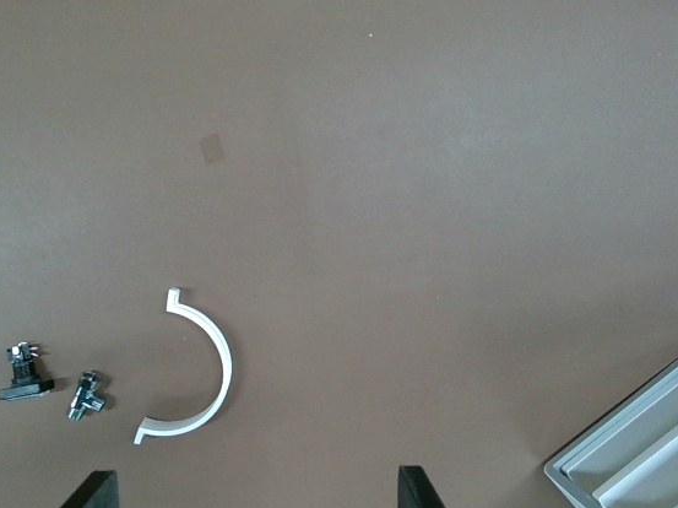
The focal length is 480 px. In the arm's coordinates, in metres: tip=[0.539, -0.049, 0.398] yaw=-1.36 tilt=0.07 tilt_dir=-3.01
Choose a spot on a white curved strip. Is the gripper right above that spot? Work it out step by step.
White curved strip: pixel (159, 428)
Where the gripper would land: (284, 298)
Gap right in the picture ~ -0.153 m
Gap up in the picture ~ -0.153 m
Picture right, in the arm's axes = (cos(yaw), sin(yaw)) = (cos(-1.36), sin(-1.36)) = (0.209, -0.978)
Picture up, in the arm's axes = (-sin(yaw), cos(yaw)) = (0.978, 0.209)
Move = gap right * picture right + gap up * picture up = -0.153 * (0.209, -0.978) + (-0.153) * (0.978, 0.209) = (-0.182, 0.118) m
Goal = tip + move = (0.539, -0.049) + (-0.182, 0.118) = (0.357, 0.069) m
Distance to move = sqrt((-0.182)**2 + 0.118**2) = 0.217 m
Lined up (within 0.02 m)? 0.217 >= 0.02, so no
